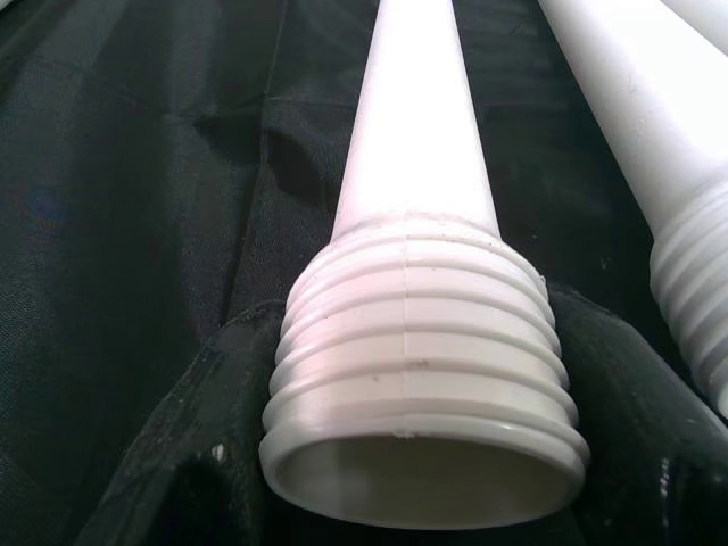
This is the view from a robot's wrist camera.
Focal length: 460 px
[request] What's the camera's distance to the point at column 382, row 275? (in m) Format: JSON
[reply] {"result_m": 0.067}
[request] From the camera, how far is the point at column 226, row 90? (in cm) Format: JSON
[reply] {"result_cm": 20.8}
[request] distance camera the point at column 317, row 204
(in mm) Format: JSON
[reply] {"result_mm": 158}
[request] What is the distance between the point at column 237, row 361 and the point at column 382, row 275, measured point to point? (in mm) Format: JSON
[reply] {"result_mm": 25}
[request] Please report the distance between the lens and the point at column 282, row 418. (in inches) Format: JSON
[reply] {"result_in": 2.4}
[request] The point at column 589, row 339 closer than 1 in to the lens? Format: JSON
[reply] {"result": false}
